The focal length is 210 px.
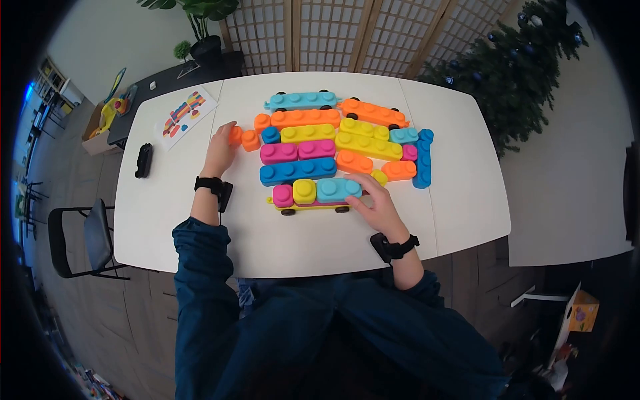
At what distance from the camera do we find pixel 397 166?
481mm

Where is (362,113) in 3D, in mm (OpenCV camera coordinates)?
(100, -217, 518)

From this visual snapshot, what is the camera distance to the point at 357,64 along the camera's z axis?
110.8cm

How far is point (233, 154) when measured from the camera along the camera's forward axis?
16.83 inches

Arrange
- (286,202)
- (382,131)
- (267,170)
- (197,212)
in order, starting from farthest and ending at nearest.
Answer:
(382,131) → (267,170) → (286,202) → (197,212)

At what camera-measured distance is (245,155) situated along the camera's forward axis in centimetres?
48.8

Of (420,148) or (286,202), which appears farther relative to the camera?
(420,148)

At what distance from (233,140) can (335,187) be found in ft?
0.891

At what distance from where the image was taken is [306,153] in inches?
18.56

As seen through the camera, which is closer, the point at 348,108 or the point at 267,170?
the point at 267,170

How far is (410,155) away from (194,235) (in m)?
0.520

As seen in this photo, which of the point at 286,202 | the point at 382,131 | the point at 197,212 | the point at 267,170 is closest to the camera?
the point at 197,212

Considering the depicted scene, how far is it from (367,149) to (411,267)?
29.2 cm

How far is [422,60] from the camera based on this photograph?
103.1 cm

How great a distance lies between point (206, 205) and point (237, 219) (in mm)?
120

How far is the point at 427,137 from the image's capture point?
0.512 m

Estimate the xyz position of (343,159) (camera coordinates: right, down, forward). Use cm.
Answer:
(4.1, -8.0, 47.2)

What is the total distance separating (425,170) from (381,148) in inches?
5.14

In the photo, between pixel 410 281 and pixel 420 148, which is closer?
pixel 410 281

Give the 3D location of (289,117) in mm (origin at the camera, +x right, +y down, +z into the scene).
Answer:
(-89, -190, 481)

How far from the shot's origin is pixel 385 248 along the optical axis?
410mm

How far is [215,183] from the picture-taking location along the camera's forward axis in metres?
0.375

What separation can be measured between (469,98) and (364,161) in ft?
2.007
